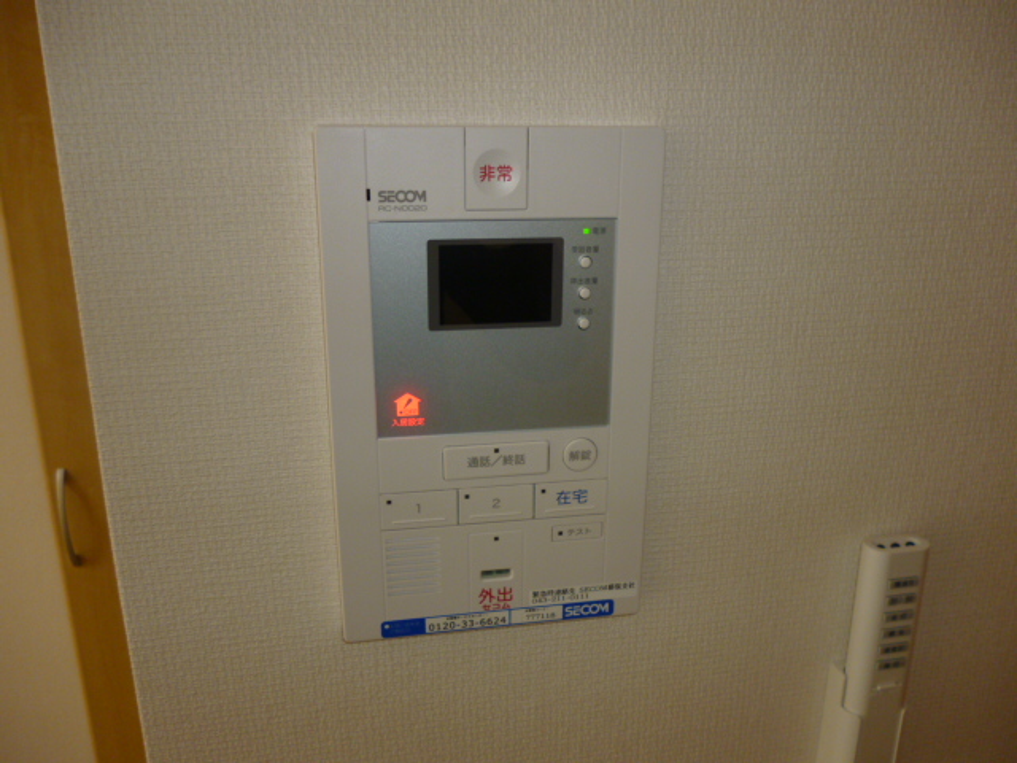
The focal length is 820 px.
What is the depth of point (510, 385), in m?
0.447
